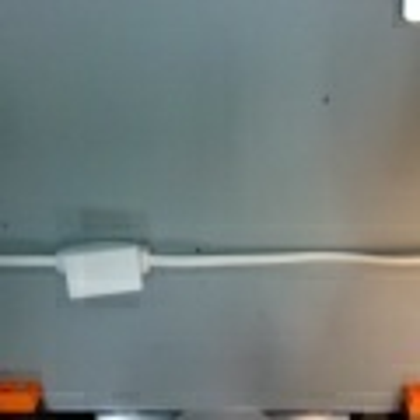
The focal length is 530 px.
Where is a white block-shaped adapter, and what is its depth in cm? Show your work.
Position in the image: (99, 271)
Endpoints: (57, 269), (148, 269)
Size in pixels = 148 − 57 = 91 px
Real size ≈ 5.6 cm
Distance from the camera = focal length × real size ÷ size in pixels = 530 × 5.6 ÷ 91 = 32.6 cm
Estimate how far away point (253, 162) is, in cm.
32.7
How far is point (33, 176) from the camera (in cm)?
32.9
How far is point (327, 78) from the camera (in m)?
0.310
